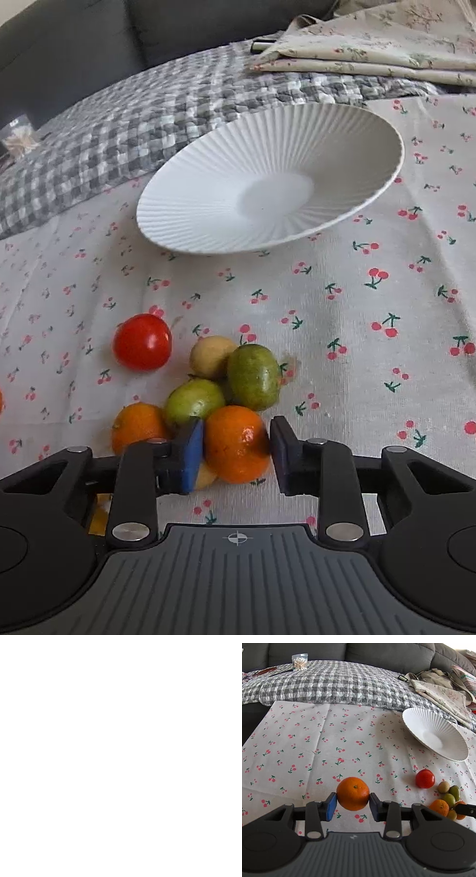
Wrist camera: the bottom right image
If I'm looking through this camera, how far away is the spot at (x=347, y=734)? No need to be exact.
30 cm.
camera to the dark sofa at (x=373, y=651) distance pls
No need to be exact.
64 cm.
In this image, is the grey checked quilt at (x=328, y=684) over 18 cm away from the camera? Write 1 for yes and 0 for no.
1
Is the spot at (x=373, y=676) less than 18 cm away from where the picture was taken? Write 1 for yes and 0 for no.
0
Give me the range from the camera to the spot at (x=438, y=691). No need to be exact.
52 cm.
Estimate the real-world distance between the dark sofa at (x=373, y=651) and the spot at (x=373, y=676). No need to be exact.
41 cm.
